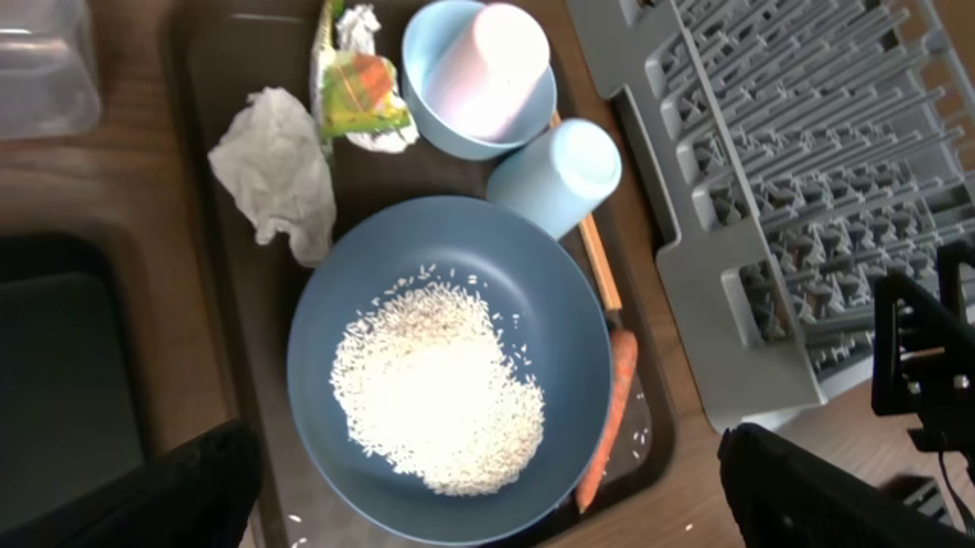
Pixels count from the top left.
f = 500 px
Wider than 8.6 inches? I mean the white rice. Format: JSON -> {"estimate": false}
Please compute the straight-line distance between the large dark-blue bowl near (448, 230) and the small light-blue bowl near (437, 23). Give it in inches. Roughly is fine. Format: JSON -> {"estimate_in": 6}
